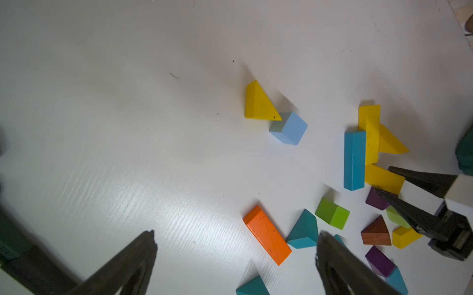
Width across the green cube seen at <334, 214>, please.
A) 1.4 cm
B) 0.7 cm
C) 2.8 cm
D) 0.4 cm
C
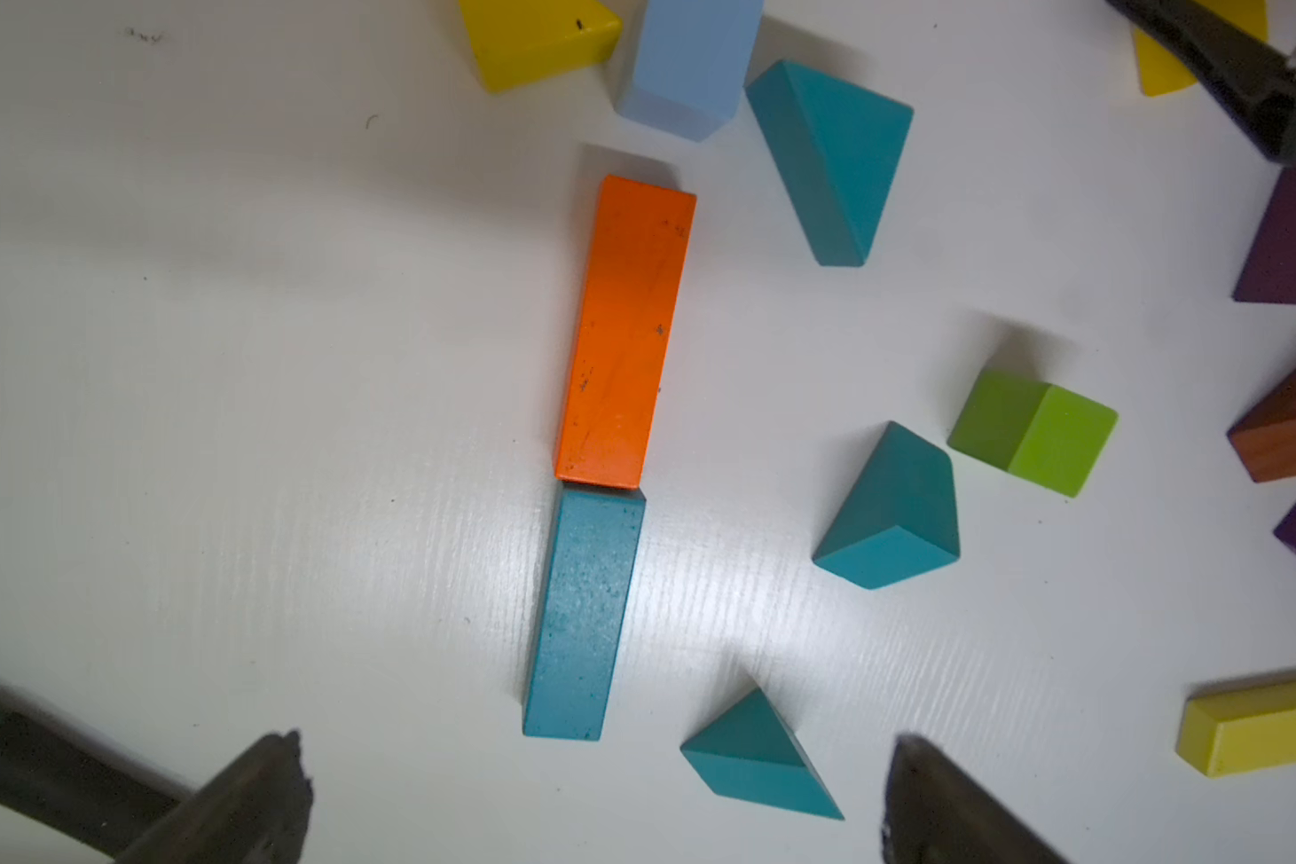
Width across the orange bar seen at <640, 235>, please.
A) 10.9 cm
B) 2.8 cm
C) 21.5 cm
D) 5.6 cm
B
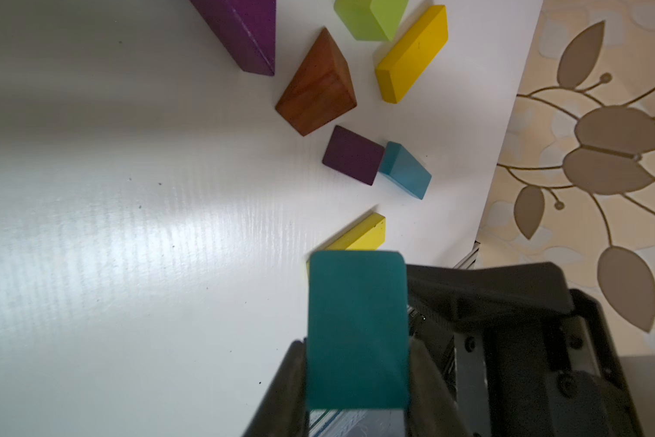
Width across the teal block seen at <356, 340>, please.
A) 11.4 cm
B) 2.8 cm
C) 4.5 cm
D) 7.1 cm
B
